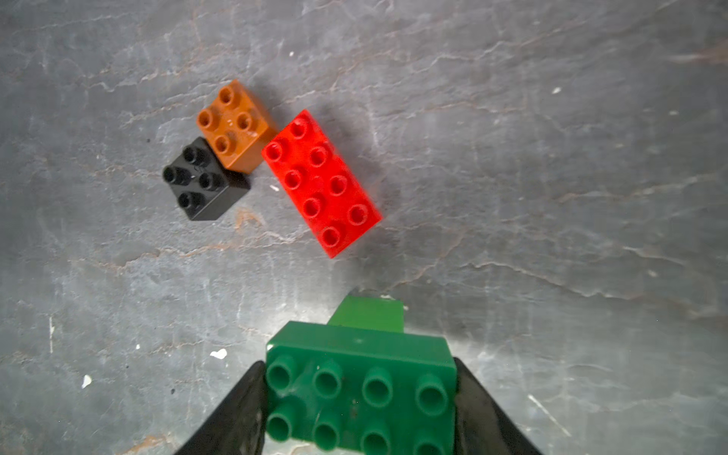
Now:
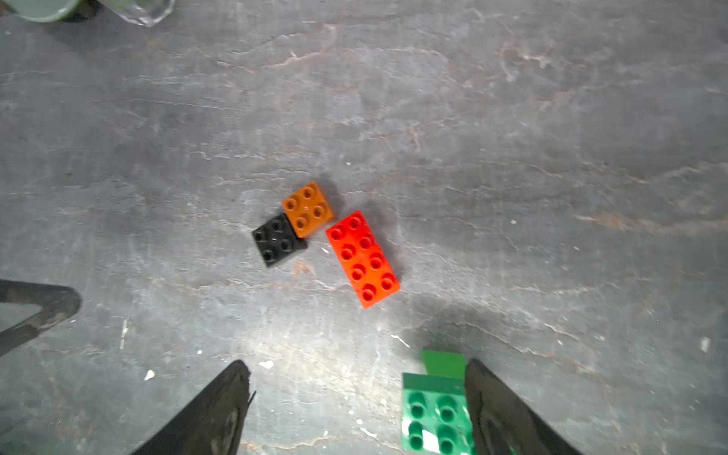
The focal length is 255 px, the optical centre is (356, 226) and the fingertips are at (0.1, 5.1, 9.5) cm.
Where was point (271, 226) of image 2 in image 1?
[183, 158]
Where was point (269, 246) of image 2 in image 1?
[188, 187]
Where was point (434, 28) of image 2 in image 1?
out of view
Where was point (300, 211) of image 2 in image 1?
[223, 128]
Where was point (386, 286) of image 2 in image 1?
[356, 218]
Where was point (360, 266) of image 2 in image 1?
[315, 194]
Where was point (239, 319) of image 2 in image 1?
[177, 299]
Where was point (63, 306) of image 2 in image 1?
out of view
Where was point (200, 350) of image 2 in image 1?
[137, 344]
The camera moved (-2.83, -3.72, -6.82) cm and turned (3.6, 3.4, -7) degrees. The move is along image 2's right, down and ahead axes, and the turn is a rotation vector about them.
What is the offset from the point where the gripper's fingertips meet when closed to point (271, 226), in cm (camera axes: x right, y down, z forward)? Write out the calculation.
In image 1: (183, 158)
Lens distortion: small
Corrected for the turn = (183, 158) rotated by (-3.6, -3.4, 7) degrees = (172, 151)
Shift in x = 172 - 271 = -99 px
Pixels from centre = 172 - 356 = -184 px
Depth = (focal length * move right - pixels from centre * move ahead) / shift = (255 * (-2.83) - (-184) * (-6.82)) / (-99) = (-721.65 - 1254.88) / (-99) = -1976.53 / (-99) = 20.0 cm
Right of the camera = (x - centre x) * depth / focal length = (271 - 356) * 20.0 / 255 = -6.7 cm
Down from the camera = (y - centre y) * depth / focal length = (226 - 226) * 20.0 / 255 = 0.0 cm
Offset = (right, down, depth) - fingertips = (-6.7, 0.0, 20.0) - (0.1, 5.1, 9.5) = (-6.8, -5.1, 10.5) cm
If I closed now, would that point be between the fingertips? no
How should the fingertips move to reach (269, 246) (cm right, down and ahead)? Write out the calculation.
In image 1: (188, 187)
Lens distortion: small
Corrected for the turn = (188, 187) rotated by (-3.6, -3.4, 7) degrees = (173, 180)
Shift in x = 173 - 269 = -96 px
Pixels from centre = 173 - 356 = -183 px
Depth = (focal length * move right - pixels from centre * move ahead) / shift = (255 * (-2.83) - (-183) * (-6.82)) / (-96) = (-721.65 - 1248.06) / (-96) = -1969.71 / (-96) = 20.5 cm
Right of the camera = (x - centre x) * depth / focal length = (269 - 356) * 20.5 / 255 = -7.0 cm
Down from the camera = (y - centre y) * depth / focal length = (246 - 226) * 20.5 / 255 = 1.6 cm
Offset = (right, down, depth) - fingertips = (-7.0, 1.6, 20.5) - (0.1, 5.1, 9.5) = (-7.1, -3.5, 11.0) cm
If I closed now, would that point be between the fingertips? no
